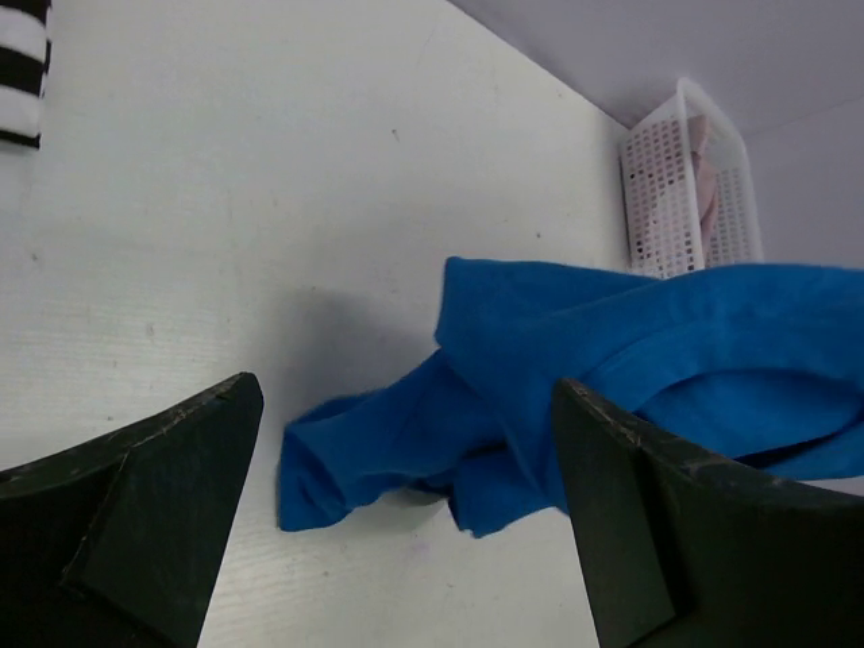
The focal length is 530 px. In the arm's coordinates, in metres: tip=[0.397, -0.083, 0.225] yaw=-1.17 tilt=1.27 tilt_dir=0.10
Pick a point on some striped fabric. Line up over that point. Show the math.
Striped fabric: at (24, 46)
Going straight down, the gripper lands at: (159, 428)
Error right in the image ≈ -0.095 m
Error up in the image ≈ 0.173 m
Image right, in the arm's axes = (cos(yaw), sin(yaw)) = (cos(-1.17), sin(-1.17)) = (0.390, -0.921)
Image up, in the arm's axes = (-sin(yaw), cos(yaw)) = (0.921, 0.390)
Move = error right * image right + error up * image up = -0.095 * (0.390, -0.921) + 0.173 * (0.921, 0.390) = (0.122, 0.155) m
Goal = tip + move = (0.397, -0.083) + (0.122, 0.155) = (0.519, 0.072) m
Distance to move = sqrt(0.122^2 + 0.155^2) = 0.197 m
Lined up before moving (within 0.02 m)? 0.197 >= 0.02, so no
